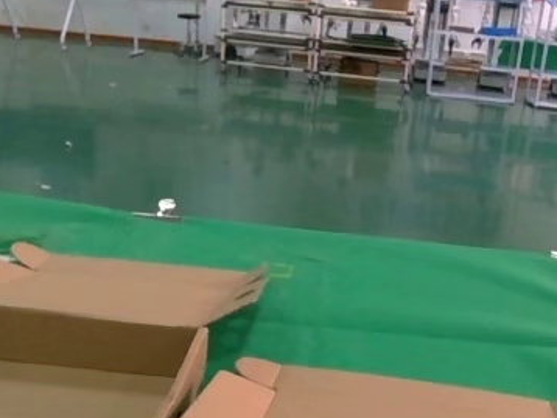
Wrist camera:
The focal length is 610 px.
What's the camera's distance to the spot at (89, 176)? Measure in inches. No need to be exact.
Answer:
131 in
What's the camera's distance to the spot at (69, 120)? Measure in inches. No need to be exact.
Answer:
165 in
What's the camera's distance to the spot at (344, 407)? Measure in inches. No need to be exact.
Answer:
19 in
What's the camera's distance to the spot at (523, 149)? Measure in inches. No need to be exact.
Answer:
166 in
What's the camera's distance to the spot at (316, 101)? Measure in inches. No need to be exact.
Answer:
203 in
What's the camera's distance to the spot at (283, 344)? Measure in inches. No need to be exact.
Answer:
23 in
